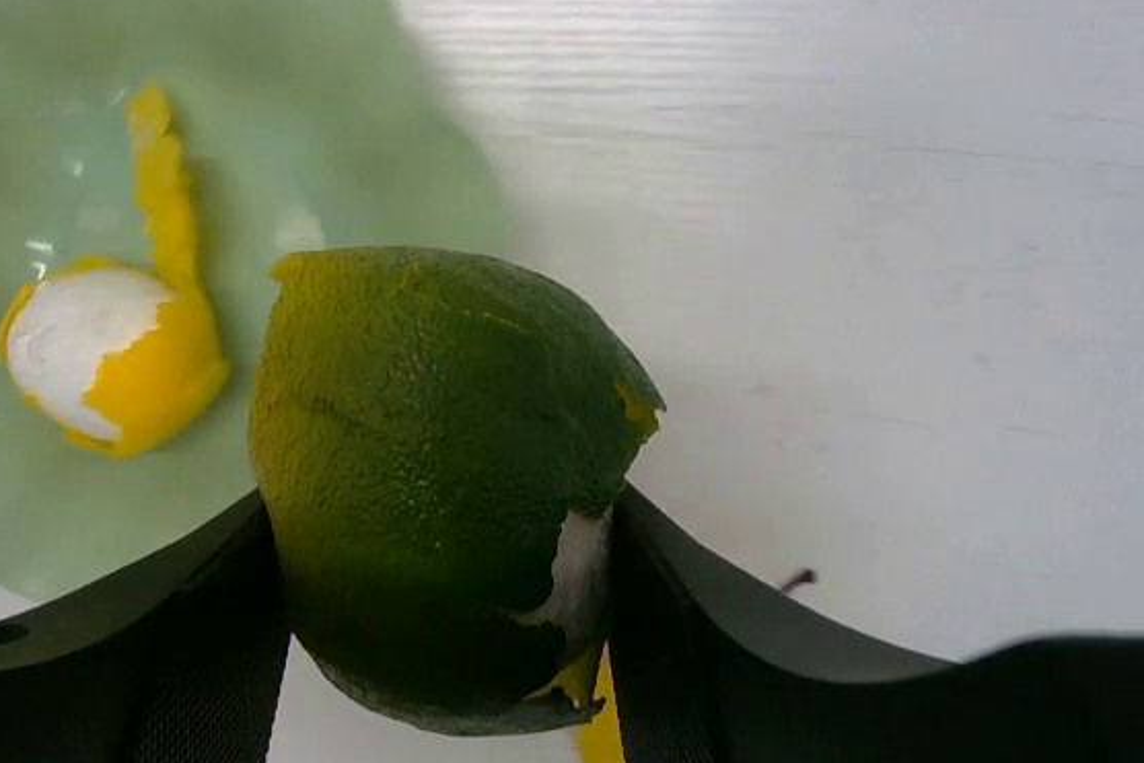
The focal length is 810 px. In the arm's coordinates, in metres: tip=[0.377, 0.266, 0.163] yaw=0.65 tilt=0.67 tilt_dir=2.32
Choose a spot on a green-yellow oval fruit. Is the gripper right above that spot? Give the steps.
Green-yellow oval fruit: pixel (451, 424)
Where the gripper would land: (452, 486)
Error right in the picture ≈ 0.005 m
Error up in the picture ≈ 0.024 m
Picture right, in the arm's axes = (cos(yaw), sin(yaw)) = (cos(0.65), sin(0.65)) = (0.796, 0.605)
Picture up, in the arm's axes = (-sin(yaw), cos(yaw)) = (-0.605, 0.796)
Move = error right × picture right + error up × picture up = 0.005 × (0.796, 0.605) + 0.024 × (-0.605, 0.796) = (-0.011, 0.022) m
Goal = tip + move = (0.377, 0.266) + (-0.011, 0.022) = (0.366, 0.288) m
Length of the move = √((-0.011)² + 0.022²) = 0.025 m
Lined up (within 0.02 m)? 0.025 ≥ 0.02, so no
